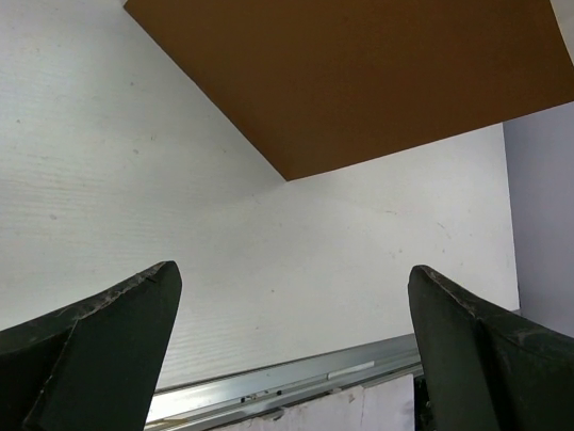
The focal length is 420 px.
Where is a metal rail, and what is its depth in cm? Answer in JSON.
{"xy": [295, 376], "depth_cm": 41.6}
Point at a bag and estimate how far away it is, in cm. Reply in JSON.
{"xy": [369, 62], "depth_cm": 27.7}
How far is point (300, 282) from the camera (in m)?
0.429
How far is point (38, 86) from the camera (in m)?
0.294
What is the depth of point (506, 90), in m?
0.247
